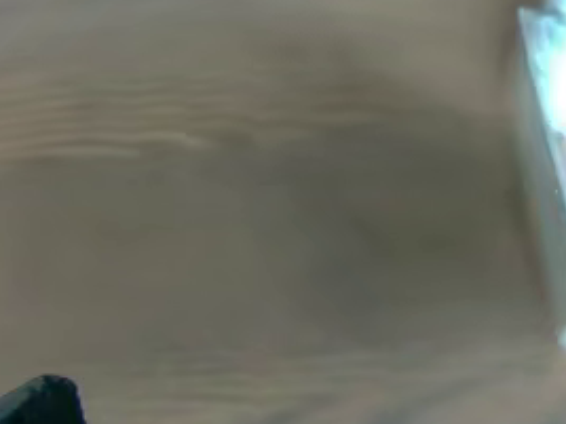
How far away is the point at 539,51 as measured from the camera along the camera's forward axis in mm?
391

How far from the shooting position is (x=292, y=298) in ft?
1.48

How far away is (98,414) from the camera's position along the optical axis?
44.5 cm

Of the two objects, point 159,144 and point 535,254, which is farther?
point 159,144

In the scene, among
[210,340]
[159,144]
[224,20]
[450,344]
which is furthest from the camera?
[224,20]

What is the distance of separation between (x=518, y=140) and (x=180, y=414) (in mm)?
284

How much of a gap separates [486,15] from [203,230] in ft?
0.88

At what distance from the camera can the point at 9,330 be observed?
476 millimetres

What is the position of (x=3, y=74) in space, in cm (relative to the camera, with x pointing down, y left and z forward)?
(-10.7, 21.1, 55.9)

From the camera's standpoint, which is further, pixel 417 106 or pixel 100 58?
pixel 100 58

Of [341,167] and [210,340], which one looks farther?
[341,167]

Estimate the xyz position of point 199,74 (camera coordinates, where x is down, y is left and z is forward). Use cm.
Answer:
(-10.4, 6.1, 53.0)

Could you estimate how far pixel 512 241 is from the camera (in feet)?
1.44

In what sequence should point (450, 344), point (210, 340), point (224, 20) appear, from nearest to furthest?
1. point (450, 344)
2. point (210, 340)
3. point (224, 20)

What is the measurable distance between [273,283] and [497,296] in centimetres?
14.5

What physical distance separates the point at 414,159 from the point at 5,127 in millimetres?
303

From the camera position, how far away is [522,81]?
43.5 cm

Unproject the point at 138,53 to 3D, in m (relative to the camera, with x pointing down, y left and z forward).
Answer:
(-0.123, 0.109, 0.547)

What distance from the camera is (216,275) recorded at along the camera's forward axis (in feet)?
1.53

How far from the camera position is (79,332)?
468mm

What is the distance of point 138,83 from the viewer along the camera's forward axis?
0.54 metres

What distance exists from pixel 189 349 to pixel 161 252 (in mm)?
69

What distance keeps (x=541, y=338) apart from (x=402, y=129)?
17.3cm
